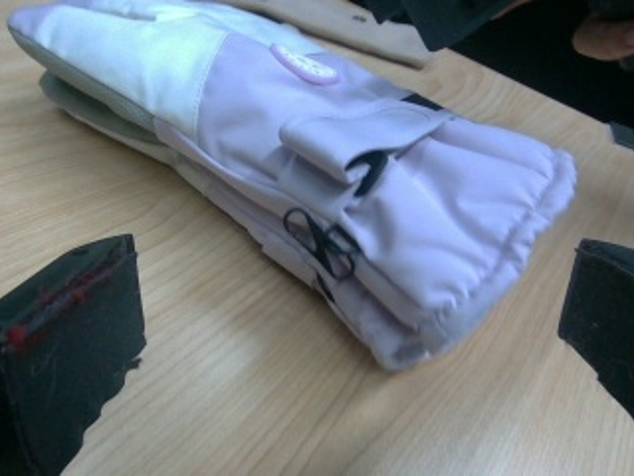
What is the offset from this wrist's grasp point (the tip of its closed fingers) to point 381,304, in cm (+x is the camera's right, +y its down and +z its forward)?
(1.5, 1.6, 3.8)

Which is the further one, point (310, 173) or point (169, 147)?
point (169, 147)

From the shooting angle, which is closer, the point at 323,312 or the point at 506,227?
the point at 506,227

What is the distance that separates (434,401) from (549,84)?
15.87 inches

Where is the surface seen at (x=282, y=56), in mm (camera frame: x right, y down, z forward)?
(-15, -78, 184)

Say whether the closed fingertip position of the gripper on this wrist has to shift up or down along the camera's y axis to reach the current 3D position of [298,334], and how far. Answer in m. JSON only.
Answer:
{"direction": "down", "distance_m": 0.030}

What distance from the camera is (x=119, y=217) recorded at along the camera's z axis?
191 millimetres

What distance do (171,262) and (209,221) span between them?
0.03 metres

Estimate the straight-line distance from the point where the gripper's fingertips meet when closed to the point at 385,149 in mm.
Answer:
57

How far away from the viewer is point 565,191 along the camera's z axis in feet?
0.53

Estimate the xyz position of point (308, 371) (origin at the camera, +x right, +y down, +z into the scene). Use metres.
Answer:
(-0.003, 0.049, 0.157)

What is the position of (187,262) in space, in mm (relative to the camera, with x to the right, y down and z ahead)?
(-55, 10, 180)

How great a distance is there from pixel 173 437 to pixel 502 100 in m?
0.38

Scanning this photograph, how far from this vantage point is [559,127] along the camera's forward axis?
0.37 metres

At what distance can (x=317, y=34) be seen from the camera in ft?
1.29

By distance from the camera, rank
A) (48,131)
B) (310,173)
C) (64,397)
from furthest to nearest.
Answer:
(48,131), (310,173), (64,397)

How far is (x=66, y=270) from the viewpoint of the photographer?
6.7cm

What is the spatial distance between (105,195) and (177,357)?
0.09 meters

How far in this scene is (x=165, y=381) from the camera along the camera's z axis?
143 millimetres

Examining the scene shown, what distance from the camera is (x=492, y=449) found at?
0.494ft

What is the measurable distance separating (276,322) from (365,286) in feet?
0.13

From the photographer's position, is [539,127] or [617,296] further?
[539,127]

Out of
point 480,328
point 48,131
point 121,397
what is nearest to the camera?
point 121,397

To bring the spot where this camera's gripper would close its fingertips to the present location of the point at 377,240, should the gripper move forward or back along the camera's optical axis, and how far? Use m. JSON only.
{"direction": "forward", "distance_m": 0.034}

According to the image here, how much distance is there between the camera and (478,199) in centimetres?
15.3

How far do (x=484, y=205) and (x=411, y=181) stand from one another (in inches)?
1.06

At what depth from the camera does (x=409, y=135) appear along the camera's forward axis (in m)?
0.16
